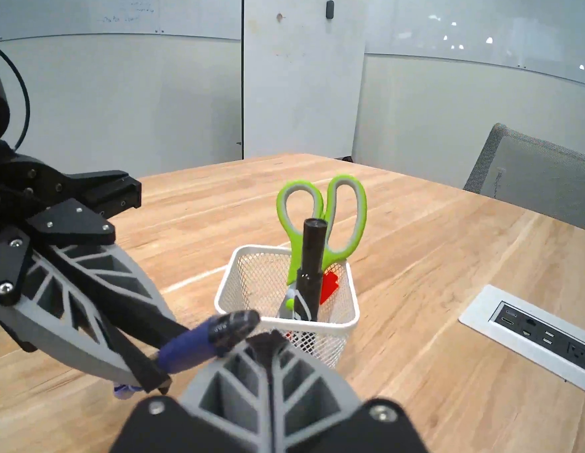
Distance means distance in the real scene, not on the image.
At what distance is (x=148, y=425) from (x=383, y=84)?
3.095 metres

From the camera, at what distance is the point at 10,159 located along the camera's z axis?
4.94 inches

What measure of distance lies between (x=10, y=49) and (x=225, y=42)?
4.171 ft

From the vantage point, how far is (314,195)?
0.903 feet

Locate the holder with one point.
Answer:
[346, 296]

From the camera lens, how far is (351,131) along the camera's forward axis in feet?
9.561

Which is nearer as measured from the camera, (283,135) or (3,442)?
(3,442)

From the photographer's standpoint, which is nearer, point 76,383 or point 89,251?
point 89,251

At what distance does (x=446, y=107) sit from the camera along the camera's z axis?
2.468 m

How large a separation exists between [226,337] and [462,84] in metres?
2.805

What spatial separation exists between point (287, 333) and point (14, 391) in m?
0.262

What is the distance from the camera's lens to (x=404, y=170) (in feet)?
9.307

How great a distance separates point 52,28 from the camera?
1380 millimetres

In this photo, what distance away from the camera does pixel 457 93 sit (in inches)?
93.76

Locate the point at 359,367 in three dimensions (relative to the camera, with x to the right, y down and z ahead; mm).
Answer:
(67, 136, 302)

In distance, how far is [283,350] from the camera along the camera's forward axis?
0.100 m

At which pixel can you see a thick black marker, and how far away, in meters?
(312, 263), 0.205 meters

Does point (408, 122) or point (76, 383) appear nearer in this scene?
point (76, 383)

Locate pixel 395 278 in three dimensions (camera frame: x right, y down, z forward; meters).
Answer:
(0.145, 0.071, 0.454)

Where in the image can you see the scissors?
[327,214]
